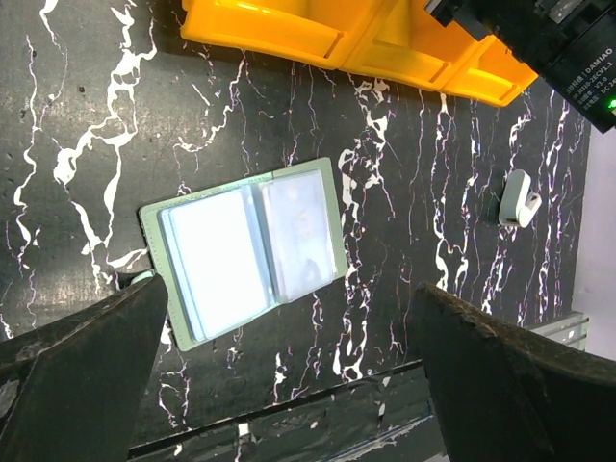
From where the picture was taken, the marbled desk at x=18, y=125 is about 8 inches away.
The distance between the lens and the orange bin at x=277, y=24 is 10 inches.
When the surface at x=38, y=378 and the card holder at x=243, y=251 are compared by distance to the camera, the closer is the surface at x=38, y=378.
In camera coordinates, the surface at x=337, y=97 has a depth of 14 inches.
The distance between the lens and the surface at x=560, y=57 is 9 inches.
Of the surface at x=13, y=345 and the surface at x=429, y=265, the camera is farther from the surface at x=429, y=265.
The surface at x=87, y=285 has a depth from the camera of 10 inches.
